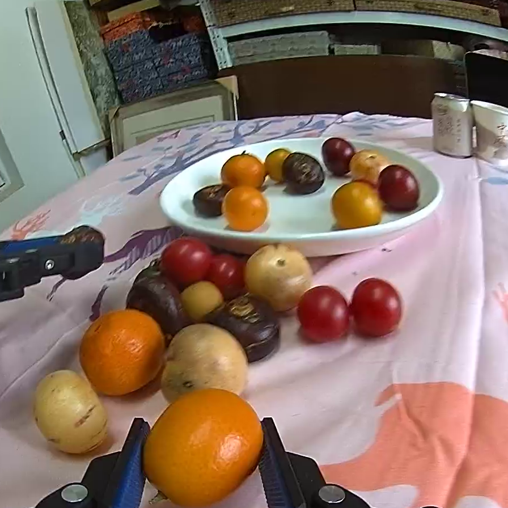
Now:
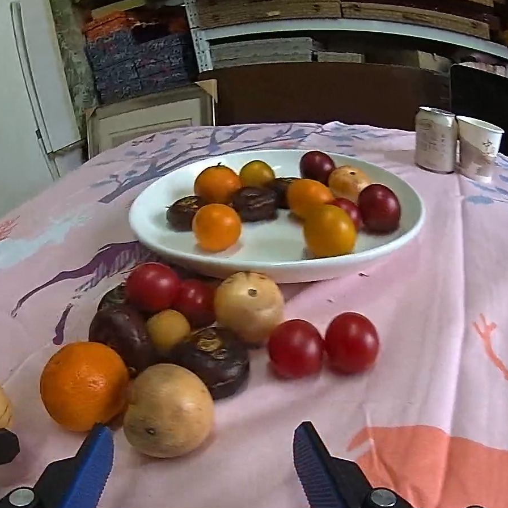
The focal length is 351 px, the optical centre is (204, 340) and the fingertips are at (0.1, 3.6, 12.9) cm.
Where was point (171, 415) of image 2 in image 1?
[207, 368]
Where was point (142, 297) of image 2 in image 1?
[176, 270]
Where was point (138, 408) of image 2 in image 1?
[175, 363]
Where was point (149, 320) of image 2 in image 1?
[184, 291]
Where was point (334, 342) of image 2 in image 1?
[359, 306]
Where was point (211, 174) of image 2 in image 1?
[236, 162]
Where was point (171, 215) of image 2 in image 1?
[200, 200]
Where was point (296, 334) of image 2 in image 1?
[323, 298]
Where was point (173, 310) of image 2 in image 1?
[206, 282]
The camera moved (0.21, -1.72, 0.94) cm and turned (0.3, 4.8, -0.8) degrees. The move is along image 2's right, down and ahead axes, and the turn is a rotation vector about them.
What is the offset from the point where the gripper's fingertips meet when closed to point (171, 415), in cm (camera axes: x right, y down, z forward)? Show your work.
In image 1: (207, 368)
Lens distortion: small
With the camera's turn undone = (207, 368) rotated by (-0.3, -4.8, 0.8) degrees = (177, 370)
Disparity in y = 370 - 415 = -45 px
Pixels from centre = 370 - 340 = 30 px
Depth = (focal length * move down - pixels from centre * move ahead) / disparity = (351 * (-1.72) - 30 * 0.94) / (-45) = (-603.72 - 28.2) / (-45) = -631.92 / (-45) = 14.0 cm
Right of the camera = (x - centre x) * depth / focal length = (171 - 204) * 14.0 / 351 = -1.3 cm
Down from the camera = (y - centre y) * depth / focal length = (415 - 340) * 14.0 / 351 = 3.0 cm
Offset = (right, down, depth) - fingertips = (-1.3, 3.0, 14.0) - (0.1, 3.6, 12.9) = (-1.4, -0.6, 1.1) cm
Would closing now pinch that exact spot? maybe
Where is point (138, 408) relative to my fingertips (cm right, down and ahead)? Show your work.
In image 1: (175, 363)
Lens distortion: small
With the camera's turn undone = (175, 363) rotated by (-0.3, -4.8, 0.8) degrees = (145, 364)
Disparity in y = 364 - 408 = -44 px
Pixels from centre = 364 - 340 = 24 px
Depth = (focal length * move down - pixels from centre * move ahead) / disparity = (351 * (-1.72) - 24 * 0.94) / (-44) = (-603.72 - 22.56) / (-44) = -626.28 / (-44) = 14.2 cm
Right of the camera = (x - centre x) * depth / focal length = (138 - 204) * 14.2 / 351 = -2.7 cm
Down from the camera = (y - centre y) * depth / focal length = (408 - 340) * 14.2 / 351 = 2.8 cm
Offset = (right, down, depth) - fingertips = (-2.7, 2.8, 14.2) - (0.1, 3.6, 12.9) = (-2.8, -0.8, 1.3) cm
Would closing now pinch that exact spot? maybe
